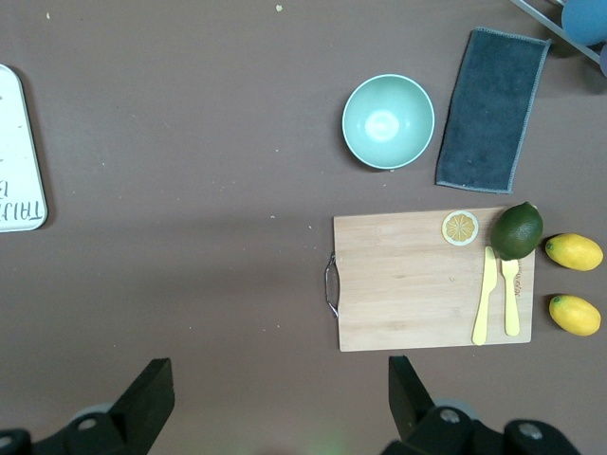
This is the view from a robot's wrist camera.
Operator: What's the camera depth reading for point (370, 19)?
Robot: The scene depth at point (370, 19) is 56 cm.
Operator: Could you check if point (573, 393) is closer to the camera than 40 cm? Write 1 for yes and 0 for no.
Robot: 0
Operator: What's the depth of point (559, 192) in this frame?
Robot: The depth of point (559, 192) is 59 cm.
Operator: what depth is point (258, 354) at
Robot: Measured from the camera, point (258, 354) is 65 cm away.
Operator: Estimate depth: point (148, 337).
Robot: Point (148, 337) appears at a camera distance of 65 cm.
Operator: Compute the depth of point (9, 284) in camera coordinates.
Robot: The estimated depth of point (9, 284) from the camera is 64 cm.
